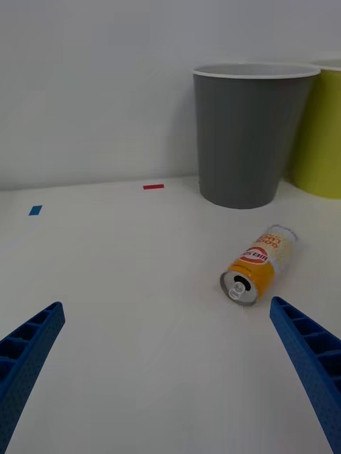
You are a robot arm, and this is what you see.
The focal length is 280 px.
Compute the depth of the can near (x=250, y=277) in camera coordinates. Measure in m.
about 0.32 m
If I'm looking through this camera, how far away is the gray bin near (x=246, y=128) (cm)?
about 44 cm
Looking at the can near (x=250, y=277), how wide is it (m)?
about 0.05 m
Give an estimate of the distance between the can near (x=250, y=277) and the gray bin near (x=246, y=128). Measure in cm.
about 24 cm
